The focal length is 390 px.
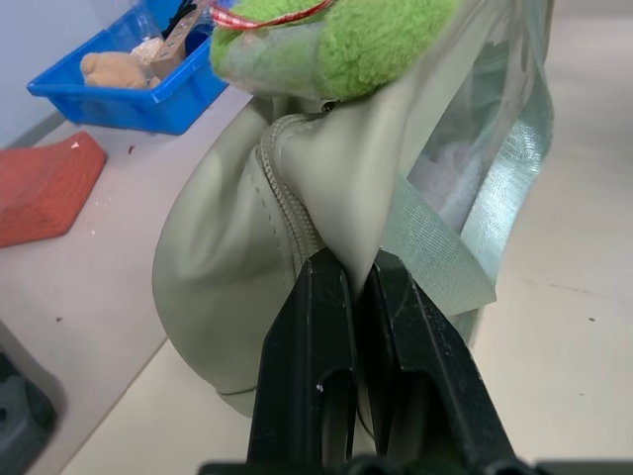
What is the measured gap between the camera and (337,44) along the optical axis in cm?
8.0

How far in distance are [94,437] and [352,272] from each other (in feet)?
0.792

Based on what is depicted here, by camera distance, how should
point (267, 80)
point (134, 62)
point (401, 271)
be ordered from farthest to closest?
1. point (134, 62)
2. point (267, 80)
3. point (401, 271)

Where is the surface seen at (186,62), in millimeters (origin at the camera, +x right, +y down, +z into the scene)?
(-138, -189, 412)

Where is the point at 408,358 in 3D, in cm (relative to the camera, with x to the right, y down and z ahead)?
(1.4, 1.8, 6.0)

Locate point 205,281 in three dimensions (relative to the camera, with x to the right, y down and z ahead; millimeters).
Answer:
(-30, 11, 107)

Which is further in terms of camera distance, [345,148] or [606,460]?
[606,460]

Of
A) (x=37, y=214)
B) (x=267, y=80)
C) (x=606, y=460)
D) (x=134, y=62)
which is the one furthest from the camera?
(x=134, y=62)

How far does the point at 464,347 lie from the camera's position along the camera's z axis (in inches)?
2.49

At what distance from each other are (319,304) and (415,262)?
2.24 inches

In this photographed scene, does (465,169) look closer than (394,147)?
No

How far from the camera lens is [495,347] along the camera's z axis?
20.7 centimetres

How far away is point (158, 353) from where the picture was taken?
26.2cm

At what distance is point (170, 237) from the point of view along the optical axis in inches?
4.28

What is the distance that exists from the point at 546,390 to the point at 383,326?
16.9 centimetres

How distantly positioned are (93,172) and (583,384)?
17.95 inches

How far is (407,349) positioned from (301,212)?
4.6 centimetres

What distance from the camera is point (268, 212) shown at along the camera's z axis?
101 mm

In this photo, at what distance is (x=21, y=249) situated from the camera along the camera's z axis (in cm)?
38.2

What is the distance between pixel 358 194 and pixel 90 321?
0.294 m

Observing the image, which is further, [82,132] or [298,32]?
[82,132]

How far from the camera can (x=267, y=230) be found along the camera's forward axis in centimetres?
10.2

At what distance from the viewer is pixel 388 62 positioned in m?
0.080
